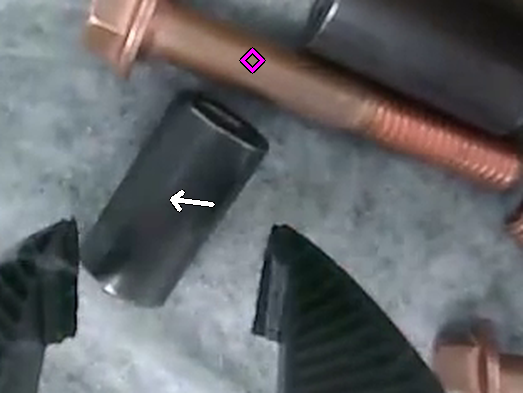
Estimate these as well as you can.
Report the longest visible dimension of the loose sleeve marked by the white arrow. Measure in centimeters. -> 3.8 centimetres
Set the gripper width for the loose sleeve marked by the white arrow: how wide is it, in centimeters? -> 1.7 centimetres
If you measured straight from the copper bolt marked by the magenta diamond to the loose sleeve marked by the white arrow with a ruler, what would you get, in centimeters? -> 2.6 centimetres
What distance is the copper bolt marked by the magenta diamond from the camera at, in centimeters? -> 12.3 centimetres
